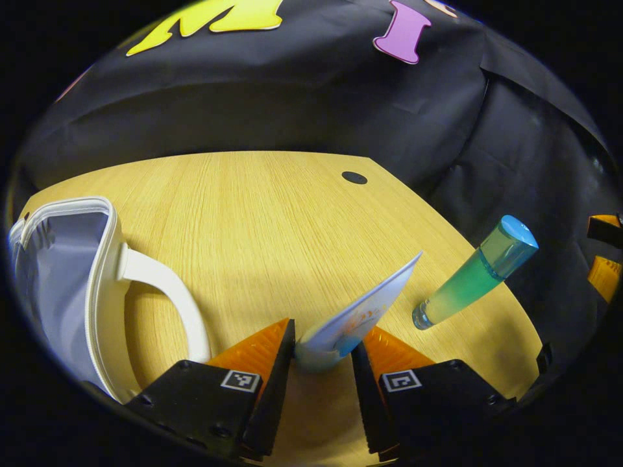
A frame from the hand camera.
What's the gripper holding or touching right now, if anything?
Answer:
It's holding a pale, whitish-blue item with a thin pointed edge and some printing on it.
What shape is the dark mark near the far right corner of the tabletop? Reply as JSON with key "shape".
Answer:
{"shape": "oval"}
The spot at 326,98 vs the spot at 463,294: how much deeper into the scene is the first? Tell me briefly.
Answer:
Roughly 227 millimeters.
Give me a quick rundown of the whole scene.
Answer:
A gripper with black and orange fingers is working over a light wood-grain tabletop, with a white-handled container on the left and a blue-green bottle on the right. A pale, thin-edged item sits between the fingers. Dark fabric hangs behind the table with big colored letters on it, including a yellow M and a purple I.
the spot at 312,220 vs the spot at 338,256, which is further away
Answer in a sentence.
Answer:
The spot at 312,220 is more distant.
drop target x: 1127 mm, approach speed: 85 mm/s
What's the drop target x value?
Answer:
The drop target x is 1127 mm.
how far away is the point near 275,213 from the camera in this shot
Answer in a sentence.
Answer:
That's 249 millimeters.
